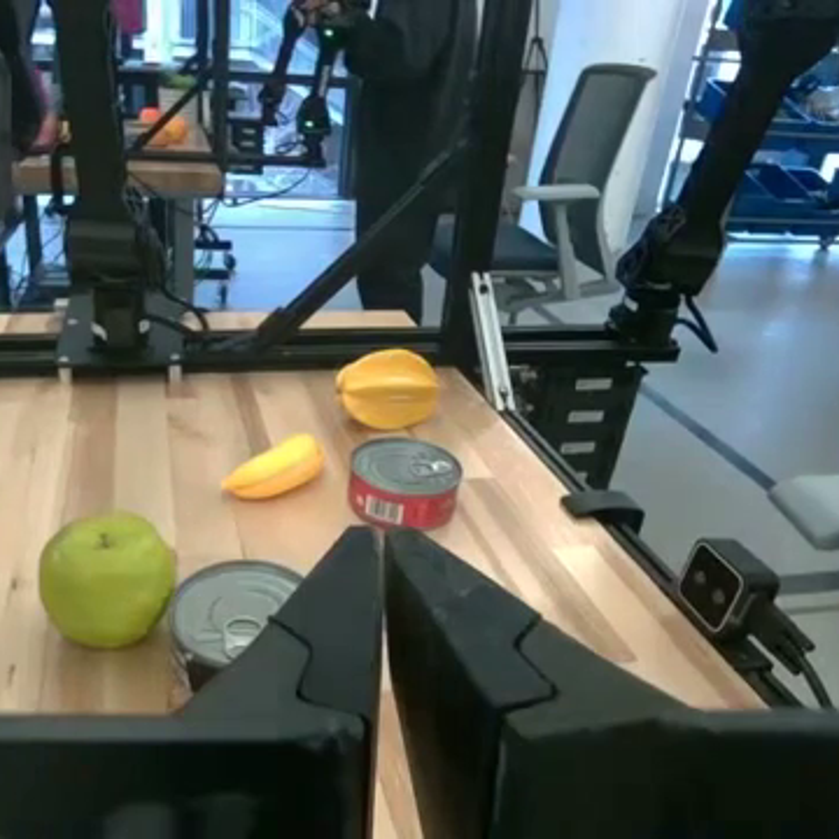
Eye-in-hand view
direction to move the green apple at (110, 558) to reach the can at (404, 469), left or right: right
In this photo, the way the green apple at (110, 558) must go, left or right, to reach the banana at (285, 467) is right.
